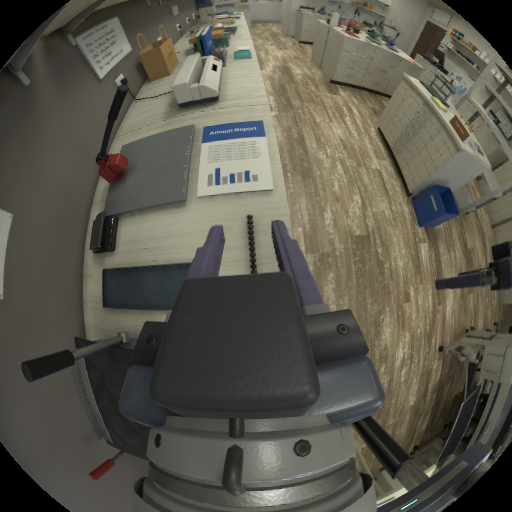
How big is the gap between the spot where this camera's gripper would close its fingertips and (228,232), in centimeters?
32.0

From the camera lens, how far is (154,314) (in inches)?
17.41

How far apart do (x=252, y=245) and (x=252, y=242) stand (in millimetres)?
15

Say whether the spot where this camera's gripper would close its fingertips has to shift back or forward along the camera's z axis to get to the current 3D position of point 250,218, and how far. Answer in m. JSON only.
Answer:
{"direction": "forward", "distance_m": 0.316}

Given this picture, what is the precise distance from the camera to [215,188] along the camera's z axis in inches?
19.46

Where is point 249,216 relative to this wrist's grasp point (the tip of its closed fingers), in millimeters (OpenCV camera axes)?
(-9, -76, 301)

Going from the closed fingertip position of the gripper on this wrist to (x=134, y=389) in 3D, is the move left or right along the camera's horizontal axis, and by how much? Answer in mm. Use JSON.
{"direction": "left", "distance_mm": 30}

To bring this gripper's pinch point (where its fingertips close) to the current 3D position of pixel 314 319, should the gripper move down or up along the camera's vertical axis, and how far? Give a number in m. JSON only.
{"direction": "down", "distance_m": 0.044}

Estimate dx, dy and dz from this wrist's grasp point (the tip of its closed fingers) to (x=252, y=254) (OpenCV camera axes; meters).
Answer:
(-0.001, 0.019, 0.284)

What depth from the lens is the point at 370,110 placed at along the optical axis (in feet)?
5.466

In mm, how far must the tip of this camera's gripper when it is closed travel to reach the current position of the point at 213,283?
122

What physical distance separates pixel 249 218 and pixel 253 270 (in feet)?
0.447

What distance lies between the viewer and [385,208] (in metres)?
1.396

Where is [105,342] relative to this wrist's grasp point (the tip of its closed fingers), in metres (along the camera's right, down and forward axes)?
(-0.298, 0.198, 0.106)

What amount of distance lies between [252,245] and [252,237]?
0.022m

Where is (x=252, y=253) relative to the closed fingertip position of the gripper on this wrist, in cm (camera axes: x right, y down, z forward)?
(-0.1, 1.6, 28.4)

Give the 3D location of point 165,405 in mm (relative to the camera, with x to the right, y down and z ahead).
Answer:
(-16, 27, 24)

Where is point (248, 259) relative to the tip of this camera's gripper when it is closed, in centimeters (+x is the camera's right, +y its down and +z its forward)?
(-1.1, 3.1, 29.7)

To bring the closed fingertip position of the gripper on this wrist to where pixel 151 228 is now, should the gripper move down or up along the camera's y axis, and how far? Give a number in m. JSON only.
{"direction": "up", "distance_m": 0.057}

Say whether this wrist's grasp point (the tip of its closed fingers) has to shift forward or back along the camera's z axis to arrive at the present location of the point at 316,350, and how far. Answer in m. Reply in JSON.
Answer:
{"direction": "back", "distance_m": 0.116}
